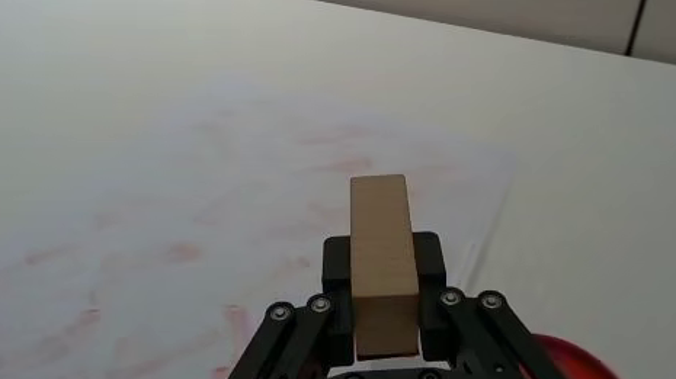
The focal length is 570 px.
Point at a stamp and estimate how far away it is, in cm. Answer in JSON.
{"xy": [383, 249], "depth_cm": 16.1}
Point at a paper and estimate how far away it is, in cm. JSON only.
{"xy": [165, 235], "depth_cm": 27.7}
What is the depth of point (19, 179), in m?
0.309
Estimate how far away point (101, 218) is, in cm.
28.7
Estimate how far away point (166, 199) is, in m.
0.298
